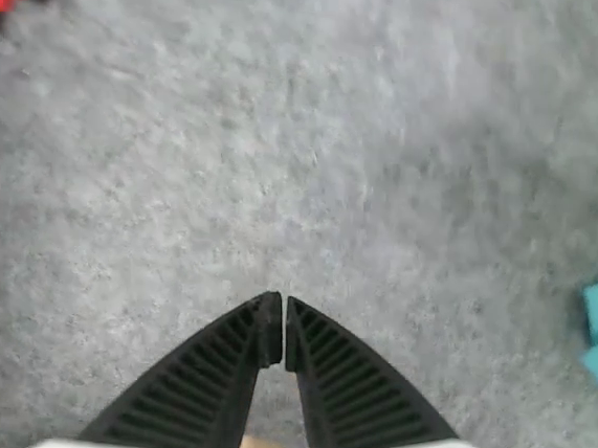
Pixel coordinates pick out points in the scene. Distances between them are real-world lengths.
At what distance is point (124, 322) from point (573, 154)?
21.9 cm

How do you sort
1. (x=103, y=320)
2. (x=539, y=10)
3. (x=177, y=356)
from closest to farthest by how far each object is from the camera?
(x=177, y=356) < (x=539, y=10) < (x=103, y=320)

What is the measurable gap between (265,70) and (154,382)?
14.2 cm

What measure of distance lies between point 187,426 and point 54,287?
16.4cm

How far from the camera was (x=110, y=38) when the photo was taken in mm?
195

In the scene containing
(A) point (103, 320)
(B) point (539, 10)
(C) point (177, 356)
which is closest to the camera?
(C) point (177, 356)

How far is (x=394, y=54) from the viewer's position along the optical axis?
197 millimetres

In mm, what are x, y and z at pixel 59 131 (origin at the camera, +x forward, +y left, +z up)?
(204, 101, 39)

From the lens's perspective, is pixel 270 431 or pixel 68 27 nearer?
pixel 68 27

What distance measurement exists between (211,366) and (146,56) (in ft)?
0.475

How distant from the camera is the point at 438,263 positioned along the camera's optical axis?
21.8 centimetres

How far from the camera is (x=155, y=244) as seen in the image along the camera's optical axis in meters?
0.216

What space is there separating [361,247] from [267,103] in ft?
0.251

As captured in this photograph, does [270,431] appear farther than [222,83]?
Yes

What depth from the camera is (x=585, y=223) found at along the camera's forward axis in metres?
0.214

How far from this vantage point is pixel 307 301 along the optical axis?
0.729 feet

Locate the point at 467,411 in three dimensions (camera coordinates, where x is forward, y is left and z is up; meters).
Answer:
(0.237, -0.086, -0.095)

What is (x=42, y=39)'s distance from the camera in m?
0.196

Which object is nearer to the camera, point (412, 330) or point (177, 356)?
point (177, 356)

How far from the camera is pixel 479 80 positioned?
0.199 meters

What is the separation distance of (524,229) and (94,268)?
197mm

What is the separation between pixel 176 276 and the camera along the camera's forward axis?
220 mm

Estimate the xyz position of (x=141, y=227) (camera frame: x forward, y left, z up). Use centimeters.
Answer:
(21.4, 7.0, -0.2)
